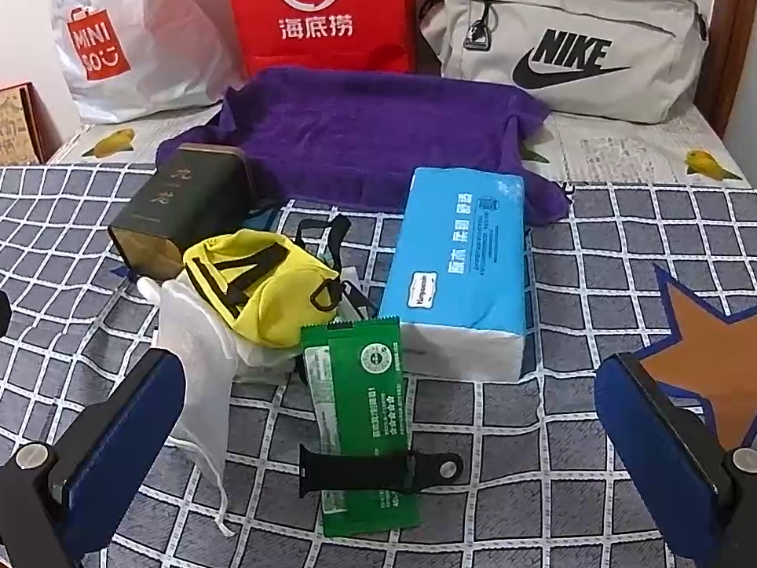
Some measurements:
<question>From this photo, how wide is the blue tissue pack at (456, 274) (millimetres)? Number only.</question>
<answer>85</answer>
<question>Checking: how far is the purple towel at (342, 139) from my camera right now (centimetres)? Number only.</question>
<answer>52.5</answer>
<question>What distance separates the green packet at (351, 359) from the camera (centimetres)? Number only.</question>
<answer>25.6</answer>
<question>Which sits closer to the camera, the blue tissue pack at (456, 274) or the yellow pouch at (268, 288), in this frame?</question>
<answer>yellow pouch</answer>
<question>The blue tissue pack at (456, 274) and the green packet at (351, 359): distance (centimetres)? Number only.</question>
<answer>8.5</answer>
